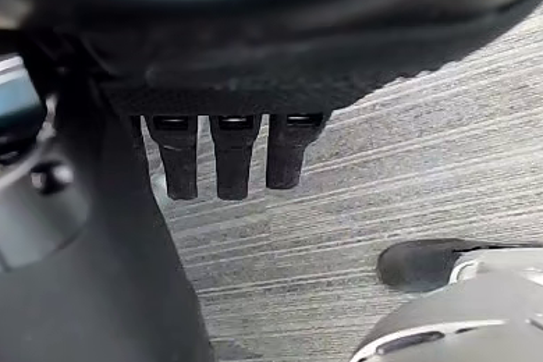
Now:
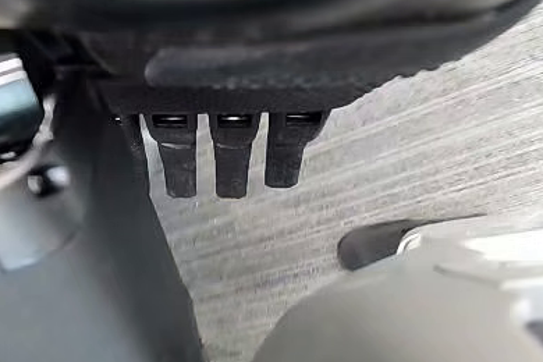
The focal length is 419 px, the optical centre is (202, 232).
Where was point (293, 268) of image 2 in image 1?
[327, 275]
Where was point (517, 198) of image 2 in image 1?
out of view
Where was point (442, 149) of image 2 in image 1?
[503, 170]
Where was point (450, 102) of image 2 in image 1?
[518, 122]
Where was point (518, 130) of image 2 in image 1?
out of view
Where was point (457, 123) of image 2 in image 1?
[523, 144]
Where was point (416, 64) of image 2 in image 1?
on the gripper
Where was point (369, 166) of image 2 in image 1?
[422, 179]
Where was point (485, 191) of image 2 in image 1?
out of view
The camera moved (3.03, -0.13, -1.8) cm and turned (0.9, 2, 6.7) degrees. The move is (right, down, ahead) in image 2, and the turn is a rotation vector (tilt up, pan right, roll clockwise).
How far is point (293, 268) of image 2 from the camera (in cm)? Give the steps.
Same point in image 1: (327, 275)
Lens distortion: small
Corrected for the turn = (327, 275) rotated by (-0.9, -2, -6.7) degrees = (316, 267)
Shift in x = 316 - 293 = 23 px
Pixels from centre = 316 - 202 = 114 px
Depth = (focal length × move right - pixels from centre × move ahead) / shift = (419 × 3.03 - 114 × (-1.8)) / 23 = (1269.57 - (-205.2)) / 23 = 1474.77 / 23 = 64.1 cm
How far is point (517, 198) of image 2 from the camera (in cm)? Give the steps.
Same point in image 1: out of view, so can't triangulate
Depth ≈ 52.6 cm
